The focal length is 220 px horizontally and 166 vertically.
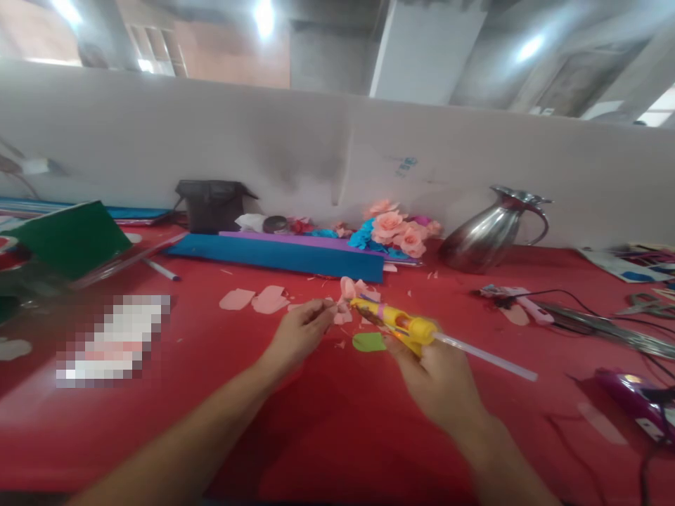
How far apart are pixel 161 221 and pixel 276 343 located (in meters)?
0.60

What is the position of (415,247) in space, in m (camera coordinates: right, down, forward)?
(0.170, -0.016, 0.492)

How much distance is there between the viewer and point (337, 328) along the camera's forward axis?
37.1 cm

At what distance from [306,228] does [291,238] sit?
0.07 meters

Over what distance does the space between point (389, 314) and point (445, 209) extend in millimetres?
520

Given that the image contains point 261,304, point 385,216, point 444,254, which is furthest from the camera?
point 444,254

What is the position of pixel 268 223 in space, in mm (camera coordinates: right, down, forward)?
(-194, -111, 614)

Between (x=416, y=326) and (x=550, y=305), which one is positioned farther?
(x=550, y=305)

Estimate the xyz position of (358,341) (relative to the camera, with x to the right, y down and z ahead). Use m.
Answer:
(0.033, 0.188, 0.354)

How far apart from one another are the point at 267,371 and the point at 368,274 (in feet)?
1.03

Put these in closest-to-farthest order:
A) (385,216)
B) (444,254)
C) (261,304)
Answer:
(261,304)
(385,216)
(444,254)

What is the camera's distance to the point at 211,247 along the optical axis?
19.80 inches

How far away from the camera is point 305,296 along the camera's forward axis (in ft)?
1.42

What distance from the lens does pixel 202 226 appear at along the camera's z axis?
56.6 centimetres

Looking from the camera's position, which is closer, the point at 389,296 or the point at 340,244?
the point at 389,296

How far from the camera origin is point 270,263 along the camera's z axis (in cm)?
49.1

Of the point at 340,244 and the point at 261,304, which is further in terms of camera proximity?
the point at 340,244

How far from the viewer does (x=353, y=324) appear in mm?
383

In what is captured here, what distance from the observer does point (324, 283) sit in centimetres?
46.9

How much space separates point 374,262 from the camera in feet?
1.63

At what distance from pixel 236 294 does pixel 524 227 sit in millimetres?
848

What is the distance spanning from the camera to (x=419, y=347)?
231 millimetres

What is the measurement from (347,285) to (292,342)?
0.12m
